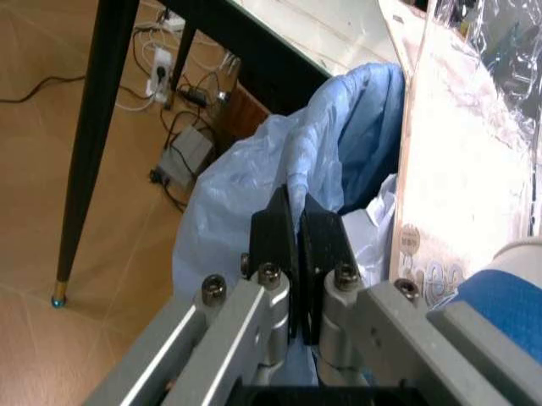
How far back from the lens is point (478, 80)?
About 0.170 m
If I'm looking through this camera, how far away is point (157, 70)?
About 1.176 m
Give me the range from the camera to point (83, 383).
About 0.690 m
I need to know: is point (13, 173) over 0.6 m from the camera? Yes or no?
Yes
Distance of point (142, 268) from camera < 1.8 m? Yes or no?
Yes
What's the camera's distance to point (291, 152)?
About 0.127 m
